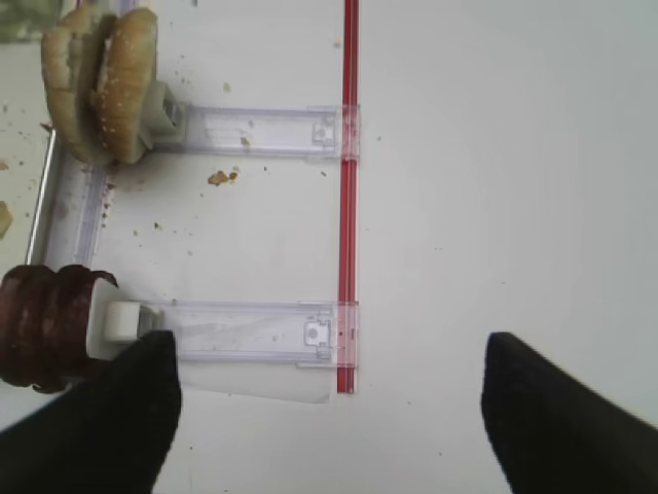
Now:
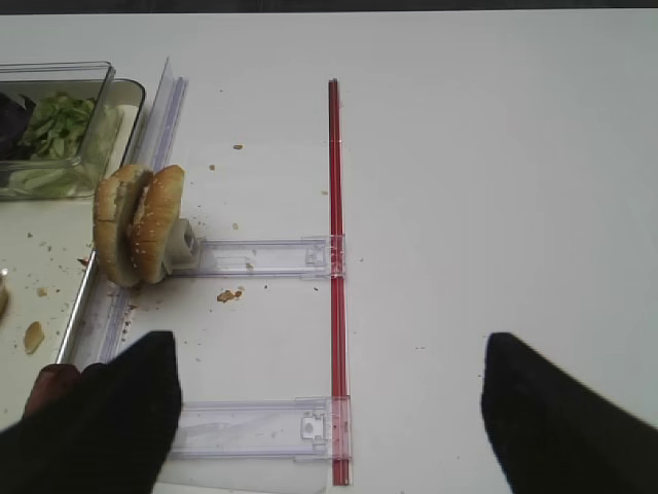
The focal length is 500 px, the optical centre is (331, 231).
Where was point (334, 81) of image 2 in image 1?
out of view
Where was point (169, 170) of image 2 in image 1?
[135, 16]
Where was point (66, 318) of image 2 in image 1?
[34, 198]
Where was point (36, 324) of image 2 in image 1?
[2, 204]
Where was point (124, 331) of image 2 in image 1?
[104, 215]
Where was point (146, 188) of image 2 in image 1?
[108, 42]
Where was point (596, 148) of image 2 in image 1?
out of view
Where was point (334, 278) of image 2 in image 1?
[345, 161]
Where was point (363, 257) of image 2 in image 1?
[381, 136]
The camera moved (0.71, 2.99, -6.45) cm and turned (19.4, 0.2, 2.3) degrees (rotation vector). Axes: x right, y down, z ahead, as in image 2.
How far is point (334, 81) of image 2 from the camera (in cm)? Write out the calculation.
Match in image 1: out of view, so can't triangulate
Depth: about 54.7 cm
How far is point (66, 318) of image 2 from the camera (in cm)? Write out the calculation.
Match in image 1: (34, 198)
Lens distortion: small
Without the rotation = (34, 198) rotated by (-19.4, -0.2, -2.3) degrees = (22, 384)
Shift in y = 384 - 318 = 66 px
Pixels from centre = 384 - 231 = 153 px
Depth = (focal length * move down - pixels from centre * move ahead) / shift = (500 * 2.99 - 153 * (-6.45)) / 66 = (1495 - (-986.85)) / 66 = 2481.85 / 66 = 37.6 cm
